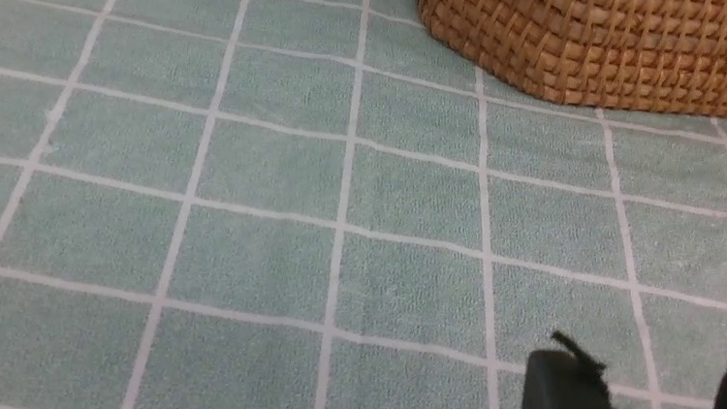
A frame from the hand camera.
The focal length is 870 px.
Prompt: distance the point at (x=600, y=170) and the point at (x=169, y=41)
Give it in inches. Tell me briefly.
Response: approx 6.3 in

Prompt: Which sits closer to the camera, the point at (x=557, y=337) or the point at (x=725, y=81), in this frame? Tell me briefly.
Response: It's the point at (x=557, y=337).

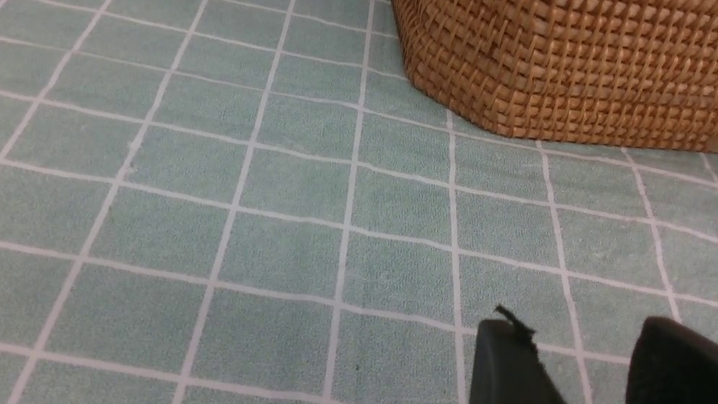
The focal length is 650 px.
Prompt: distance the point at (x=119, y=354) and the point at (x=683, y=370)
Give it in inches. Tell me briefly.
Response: approx 6.4 in

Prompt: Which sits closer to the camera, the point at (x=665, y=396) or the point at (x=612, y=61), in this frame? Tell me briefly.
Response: It's the point at (x=665, y=396).

